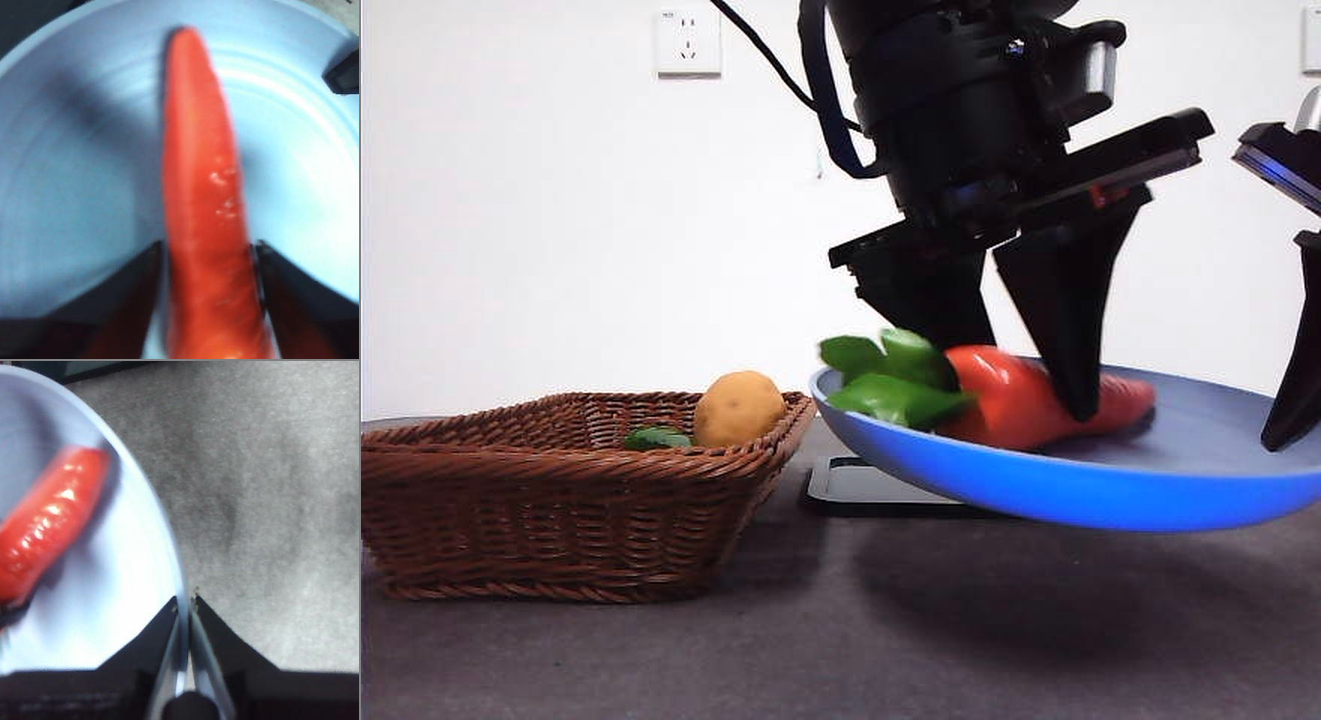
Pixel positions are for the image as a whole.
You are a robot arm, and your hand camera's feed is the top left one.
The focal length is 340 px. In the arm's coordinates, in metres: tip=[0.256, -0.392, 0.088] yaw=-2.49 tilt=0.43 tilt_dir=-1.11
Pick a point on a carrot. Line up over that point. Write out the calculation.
Carrot: at (205, 198)
Going straight down, the gripper lands at: (210, 251)
Offset right in the image ≈ -0.003 m
Offset up in the image ≈ 0.020 m
Image right, in the arm's axes = (cos(yaw), sin(yaw)) = (cos(-2.49), sin(-2.49)) = (-0.795, -0.606)
Image up, in the arm's axes = (-sin(yaw), cos(yaw)) = (0.606, -0.795)
Move = offset right × image right + offset up × image up = -0.003 × (-0.795, -0.606) + 0.020 × (0.606, -0.795) = (0.015, -0.014) m
New position = tip + move = (0.256, -0.392) + (0.015, -0.014) = (0.271, -0.406) m
Distance to move = √(0.015² + (-0.014)²) = 0.021 m
Lined up before moving (within 0.02 m)? 0.021 ≥ 0.02, so no
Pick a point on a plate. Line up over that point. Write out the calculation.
Plate: at (53, 190)
Going straight down, the gripper lands at: (210, 251)
Offset right in the image ≈ -0.061 m
Offset up in the image ≈ 0.024 m
Image right, in the arm's axes = (cos(yaw), sin(yaw)) = (cos(-2.49), sin(-2.49)) = (-0.795, -0.606)
Image up, in the arm's axes = (-sin(yaw), cos(yaw)) = (0.606, -0.795)
Move = offset right × image right + offset up × image up = -0.061 × (-0.795, -0.606) + 0.024 × (0.606, -0.795) = (0.063, 0.018) m
New position = tip + move = (0.256, -0.392) + (0.063, 0.018) = (0.319, -0.374) m
Distance to move = √(0.063² + 0.018²) = 0.066 m
Lined up before moving (within 0.02 m)? 0.066 ≥ 0.02, so no
